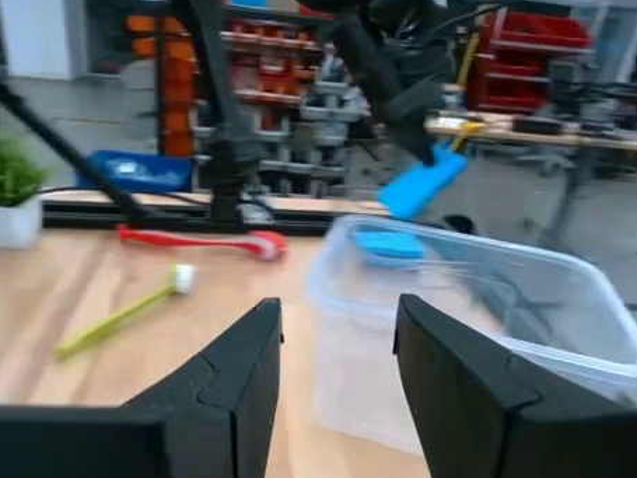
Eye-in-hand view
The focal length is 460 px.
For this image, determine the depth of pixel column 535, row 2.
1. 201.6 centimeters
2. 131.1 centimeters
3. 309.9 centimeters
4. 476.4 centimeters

4

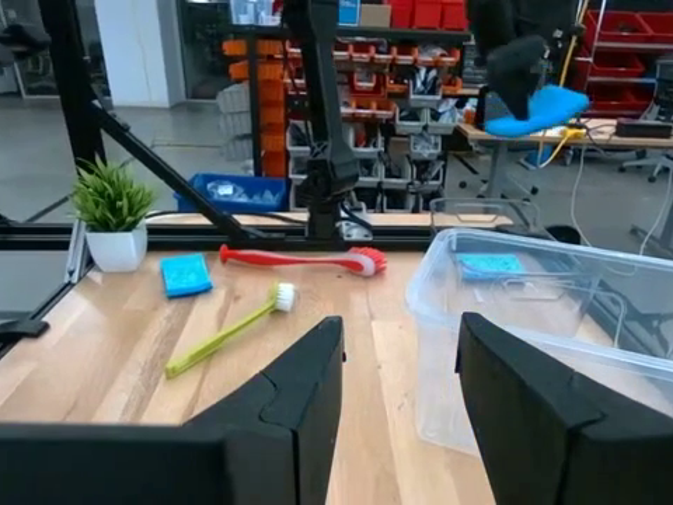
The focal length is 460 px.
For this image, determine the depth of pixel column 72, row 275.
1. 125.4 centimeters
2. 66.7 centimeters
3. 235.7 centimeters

2

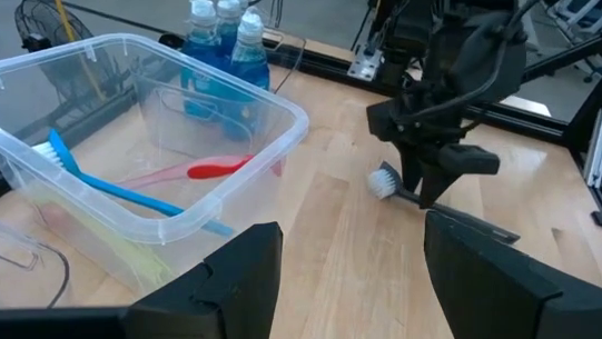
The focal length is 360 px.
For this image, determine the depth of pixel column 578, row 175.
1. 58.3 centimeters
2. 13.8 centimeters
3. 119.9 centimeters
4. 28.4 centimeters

1

